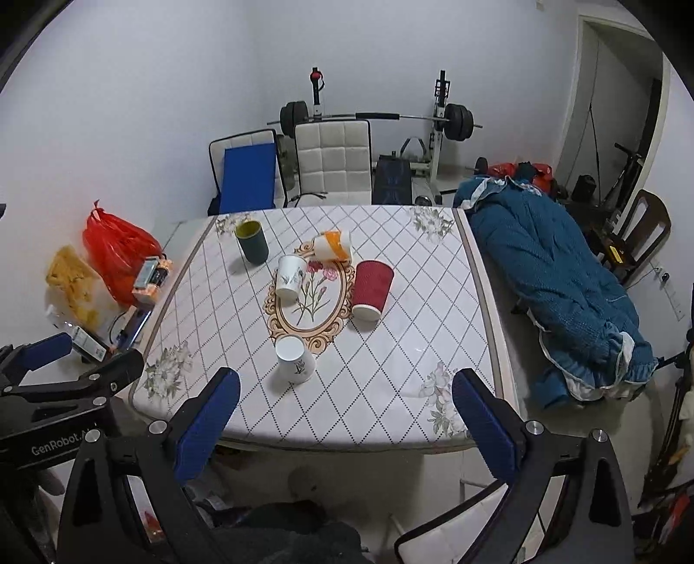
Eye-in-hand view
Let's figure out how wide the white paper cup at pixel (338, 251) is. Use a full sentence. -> The real width of the white paper cup at pixel (338, 251) is roughly 9.1 centimetres.
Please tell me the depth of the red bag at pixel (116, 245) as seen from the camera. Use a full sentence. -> Relative to the camera, the red bag at pixel (116, 245) sits at a depth of 58.7 centimetres.
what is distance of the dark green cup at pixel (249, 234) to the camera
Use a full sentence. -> The dark green cup at pixel (249, 234) appears at a camera distance of 67.0 centimetres.
